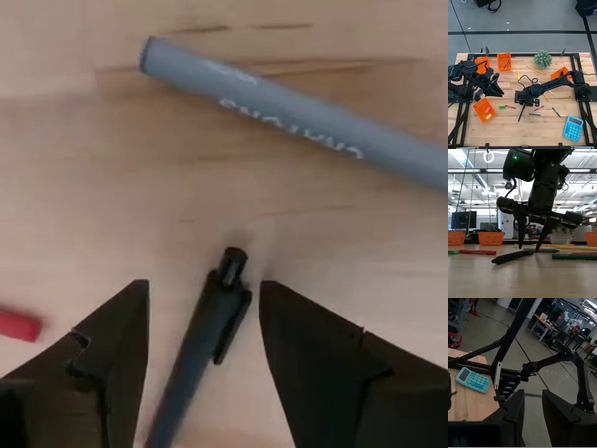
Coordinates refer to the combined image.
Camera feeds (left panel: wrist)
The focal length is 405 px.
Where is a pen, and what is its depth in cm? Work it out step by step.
Location: (199, 355)
Edge pixels: (182, 343), (223, 359)
Apparent span = sqrt((223 - 182)^2 + (359 - 343)^2) = 44 px
True span: about 1.3 cm
Distance from the camera = focal length * true span / apparent span = 405 * 1.3 / 44 = 12.0 cm
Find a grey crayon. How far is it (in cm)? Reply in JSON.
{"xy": [343, 119], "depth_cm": 7.9}
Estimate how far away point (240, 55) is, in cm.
8.2
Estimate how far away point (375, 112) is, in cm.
8.2
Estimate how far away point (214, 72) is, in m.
0.081
